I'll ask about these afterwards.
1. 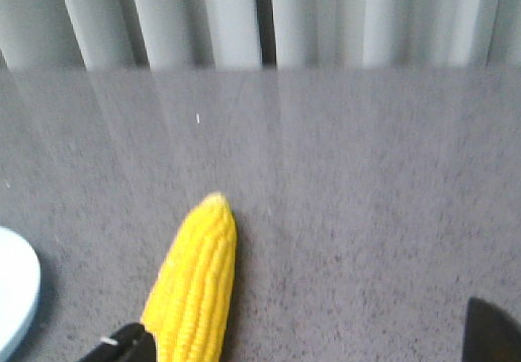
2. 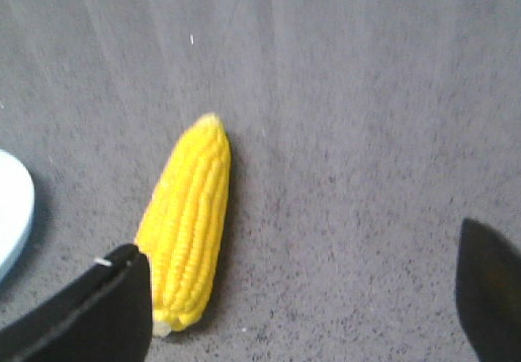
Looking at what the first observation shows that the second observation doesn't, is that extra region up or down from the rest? Up.
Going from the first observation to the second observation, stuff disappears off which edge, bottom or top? Top.
